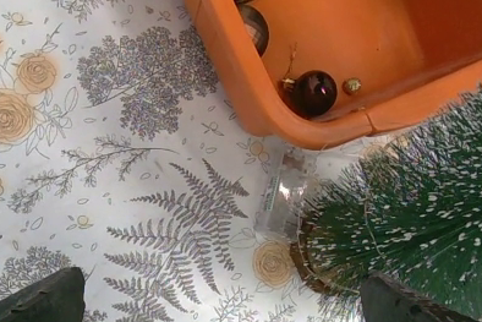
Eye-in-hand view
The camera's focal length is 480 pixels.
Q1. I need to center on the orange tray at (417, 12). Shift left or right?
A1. Right

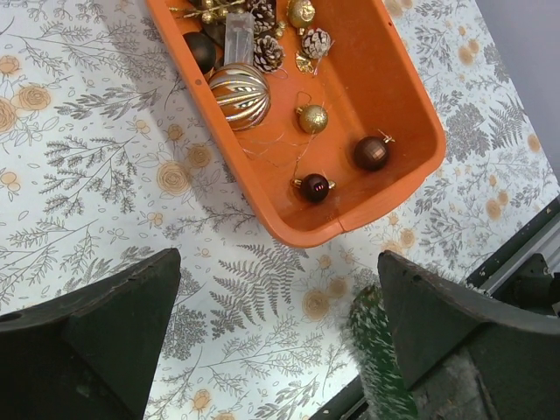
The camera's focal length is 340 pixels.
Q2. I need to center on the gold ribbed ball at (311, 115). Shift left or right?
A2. Right

